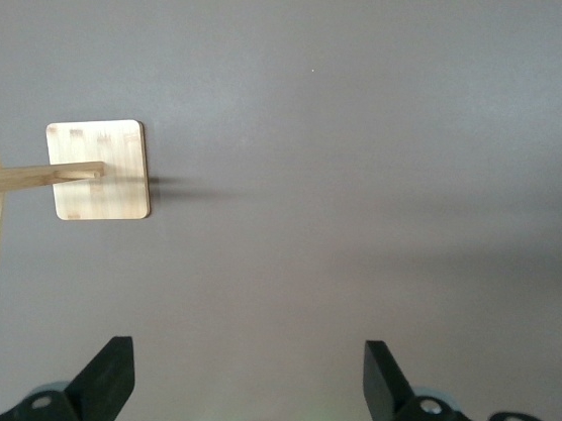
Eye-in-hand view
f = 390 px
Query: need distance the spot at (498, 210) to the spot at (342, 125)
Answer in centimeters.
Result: About 27.8 centimeters.
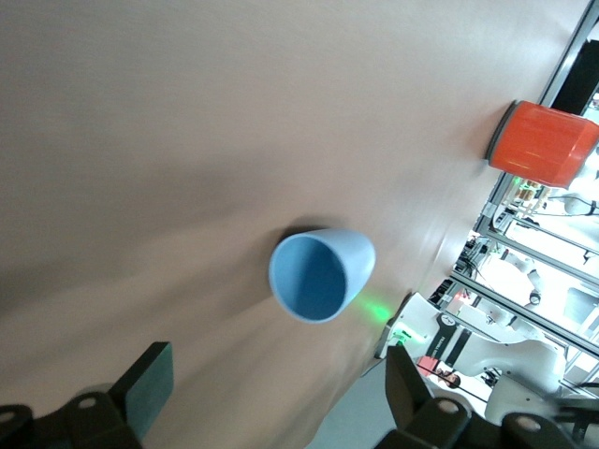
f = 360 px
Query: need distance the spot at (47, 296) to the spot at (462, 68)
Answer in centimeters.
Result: About 55.1 centimeters.
